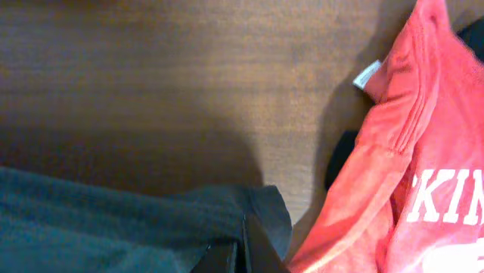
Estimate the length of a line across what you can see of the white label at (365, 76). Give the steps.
Actual size ≈ 3.3 cm
Edge pixels: (357, 86), (380, 62)
Apparent size = √((380 − 357)² + (86 − 62)²) = 33 px
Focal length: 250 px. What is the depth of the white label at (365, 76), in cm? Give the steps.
Depth = focal length × actual size / apparent size = 250 × 3.3 / 33 = 25.0 cm
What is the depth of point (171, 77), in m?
0.25
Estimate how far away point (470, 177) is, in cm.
19.1
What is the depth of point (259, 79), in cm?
24.9
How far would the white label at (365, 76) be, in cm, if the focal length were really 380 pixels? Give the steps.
Depth = focal length × actual size / apparent size = 380 × 3.3 / 33 = 38.0 cm
